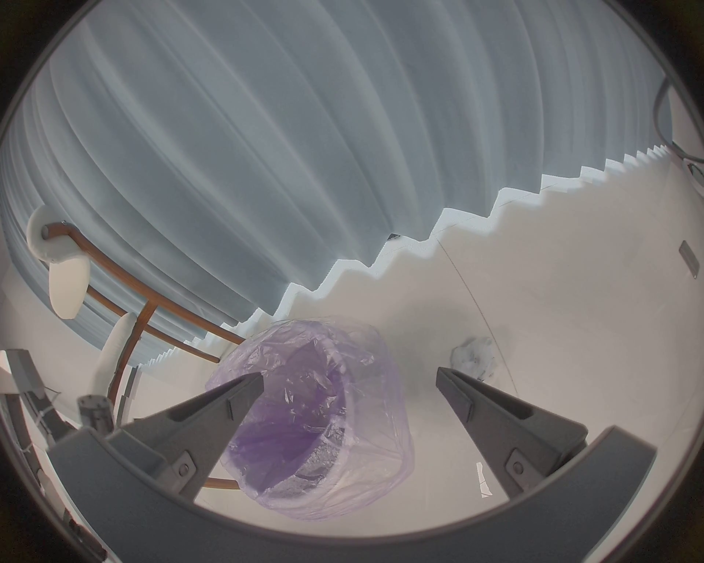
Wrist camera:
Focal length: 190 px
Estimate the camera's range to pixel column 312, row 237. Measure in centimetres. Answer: Maybe 54.4 centimetres.
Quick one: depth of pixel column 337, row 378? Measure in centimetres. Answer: Looks like 17.4 centimetres.
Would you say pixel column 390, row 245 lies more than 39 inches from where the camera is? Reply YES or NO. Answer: NO
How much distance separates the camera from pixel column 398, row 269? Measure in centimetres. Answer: About 53.2 centimetres.
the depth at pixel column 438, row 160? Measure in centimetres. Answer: 40.2 centimetres from the camera.
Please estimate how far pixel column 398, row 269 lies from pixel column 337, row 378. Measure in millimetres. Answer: 408 millimetres or so.
